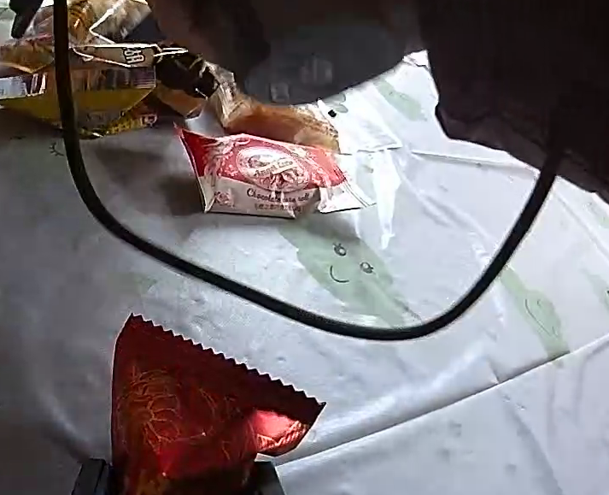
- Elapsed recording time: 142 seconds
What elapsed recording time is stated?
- The stated elapsed recording time is 142 seconds.
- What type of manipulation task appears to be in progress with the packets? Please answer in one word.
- Grasping
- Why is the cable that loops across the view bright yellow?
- The cable that loops across the view is black, not bright yellow.
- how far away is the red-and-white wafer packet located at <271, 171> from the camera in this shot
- 23.1 centimetres
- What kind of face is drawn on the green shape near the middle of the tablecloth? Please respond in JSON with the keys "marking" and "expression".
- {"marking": "cartoon face", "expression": "smiling"}
